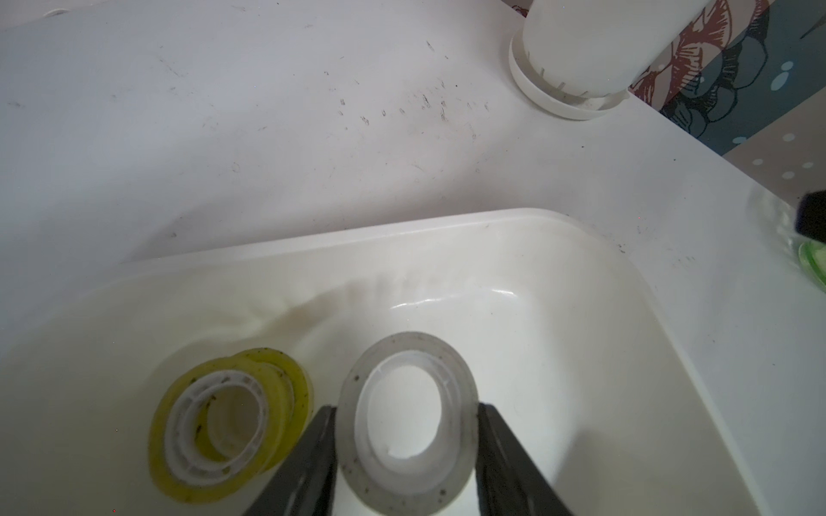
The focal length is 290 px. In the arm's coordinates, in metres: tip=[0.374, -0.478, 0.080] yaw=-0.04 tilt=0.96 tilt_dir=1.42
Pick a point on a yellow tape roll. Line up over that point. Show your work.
Yellow tape roll: at (208, 479)
Going straight down, the gripper lands at: (389, 414)
Gap right in the picture ≈ -0.067 m
Gap up in the picture ≈ -0.020 m
Picture right, in the arm's axes = (cos(yaw), sin(yaw)) = (cos(-0.04), sin(-0.04)) = (0.999, -0.040)
Picture up, in the arm's axes = (-sin(yaw), cos(yaw)) = (0.040, 0.999)
Move = gap right × picture right + gap up × picture up = -0.067 × (0.999, -0.040) + (-0.020) × (0.040, 0.999) = (-0.068, -0.017) m
New position = tip + move = (0.374, -0.478) + (-0.068, -0.017) = (0.306, -0.495) m
Distance to move = √((-0.068)² + (-0.017)²) = 0.070 m
Lined up to begin with (within 0.02 m)? 0.070 ≥ 0.02, so no
